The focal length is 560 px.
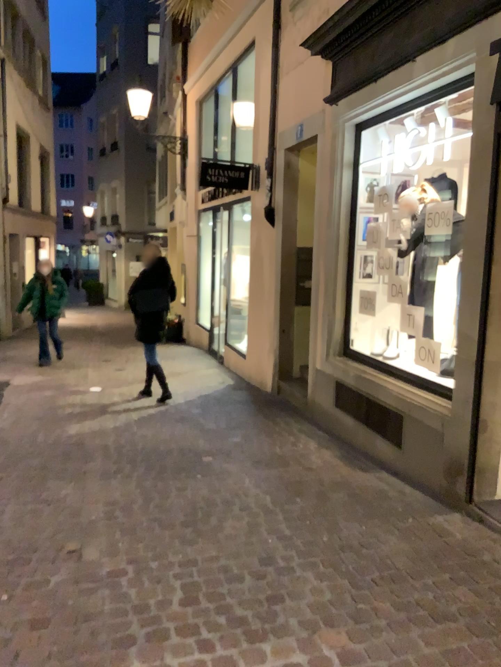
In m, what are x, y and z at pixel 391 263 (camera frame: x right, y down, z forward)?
(1.14, -0.51, 4.49)

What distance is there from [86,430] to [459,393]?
3161mm

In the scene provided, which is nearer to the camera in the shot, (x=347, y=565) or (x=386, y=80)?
(x=347, y=565)

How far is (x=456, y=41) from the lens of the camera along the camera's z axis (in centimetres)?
318

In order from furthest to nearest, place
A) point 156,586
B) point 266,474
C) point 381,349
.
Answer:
point 381,349 > point 266,474 > point 156,586

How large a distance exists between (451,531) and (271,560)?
39.8 inches

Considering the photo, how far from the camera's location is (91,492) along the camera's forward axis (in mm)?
3520

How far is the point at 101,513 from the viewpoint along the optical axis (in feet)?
10.5

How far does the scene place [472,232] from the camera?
3.06 m

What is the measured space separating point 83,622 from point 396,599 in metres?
1.28

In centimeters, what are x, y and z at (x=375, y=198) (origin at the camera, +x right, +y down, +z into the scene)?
(101, -103, 446)

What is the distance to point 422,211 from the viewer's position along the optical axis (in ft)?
13.4

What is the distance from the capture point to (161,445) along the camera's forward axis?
14.8 ft

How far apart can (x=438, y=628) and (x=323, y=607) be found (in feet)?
1.47

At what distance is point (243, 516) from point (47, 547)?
41.3 inches

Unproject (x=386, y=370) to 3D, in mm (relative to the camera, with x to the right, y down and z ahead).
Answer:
(1083, 348, 4422)

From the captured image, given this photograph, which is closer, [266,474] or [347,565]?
[347,565]

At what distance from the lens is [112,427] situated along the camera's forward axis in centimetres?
499

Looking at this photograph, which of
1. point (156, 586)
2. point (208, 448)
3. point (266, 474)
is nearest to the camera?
point (156, 586)

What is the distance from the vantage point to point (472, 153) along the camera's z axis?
303cm

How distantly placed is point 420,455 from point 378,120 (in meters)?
2.54

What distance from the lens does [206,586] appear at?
8.08 ft

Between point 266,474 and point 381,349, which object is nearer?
point 266,474
